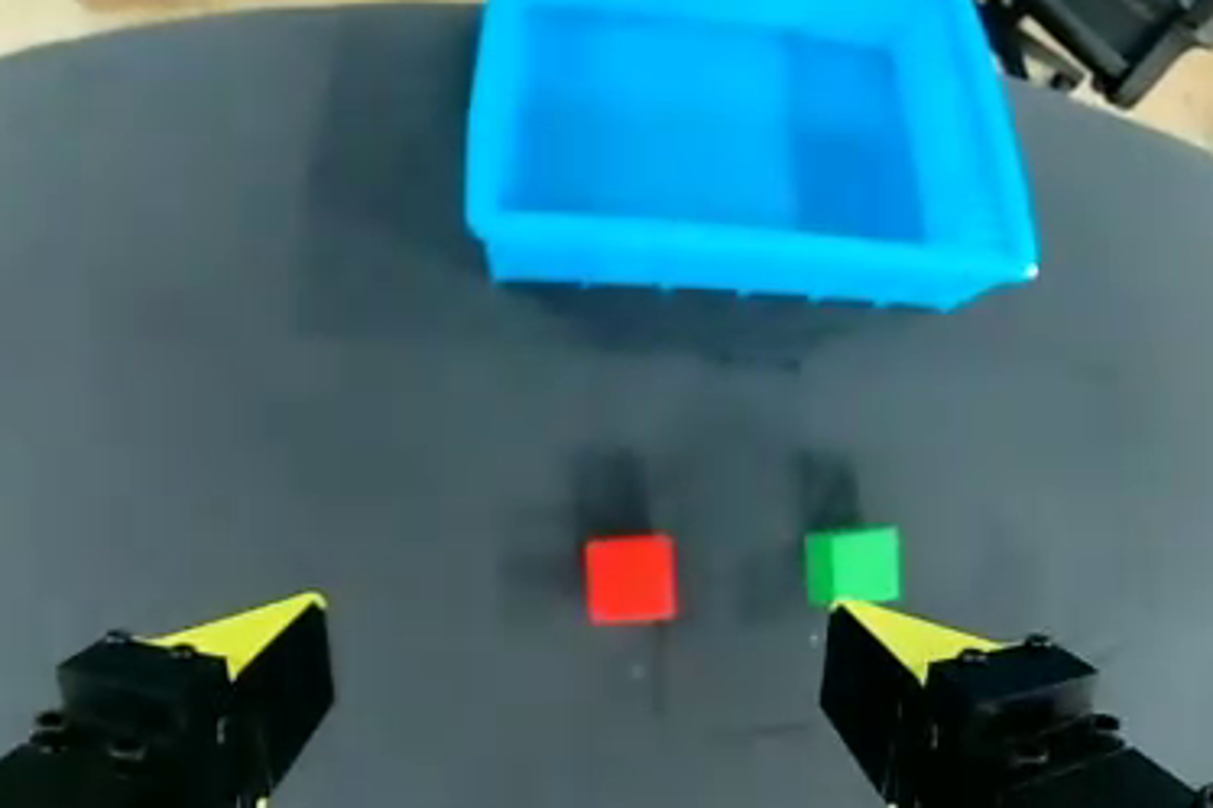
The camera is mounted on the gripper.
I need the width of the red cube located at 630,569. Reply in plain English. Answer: That'd be about 3.1 cm.
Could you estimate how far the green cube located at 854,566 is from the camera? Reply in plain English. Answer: Looks like 24.7 cm.
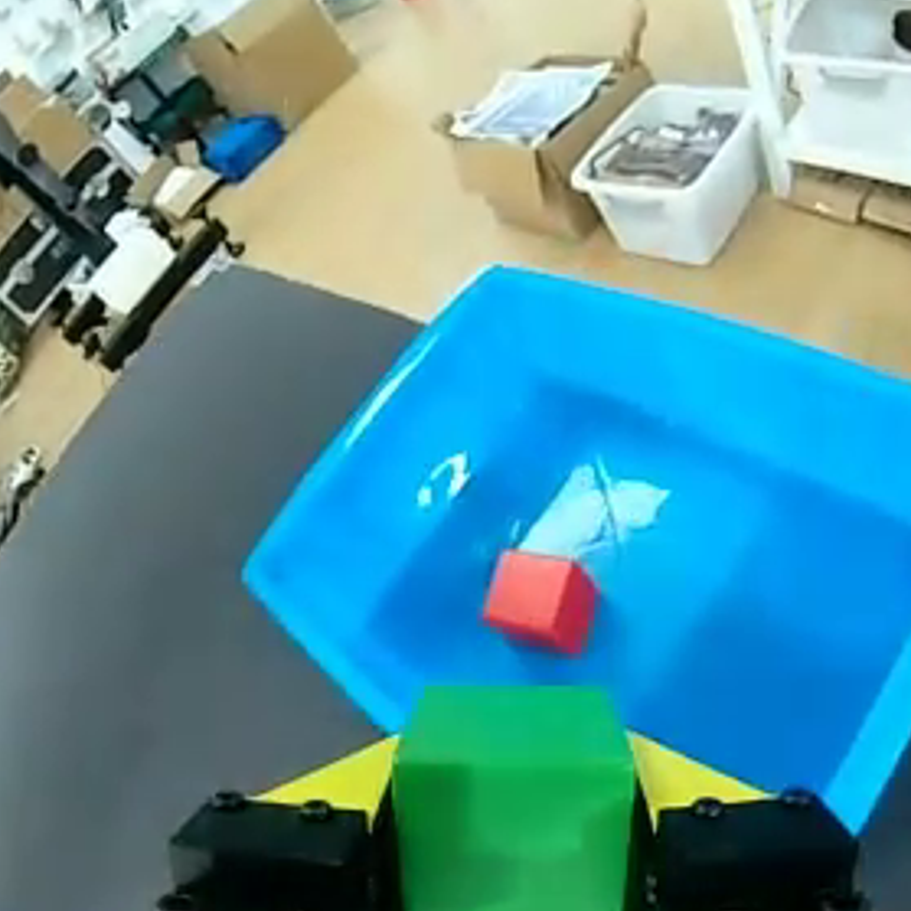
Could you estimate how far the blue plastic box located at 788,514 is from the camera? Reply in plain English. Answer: Looks like 25.0 cm.
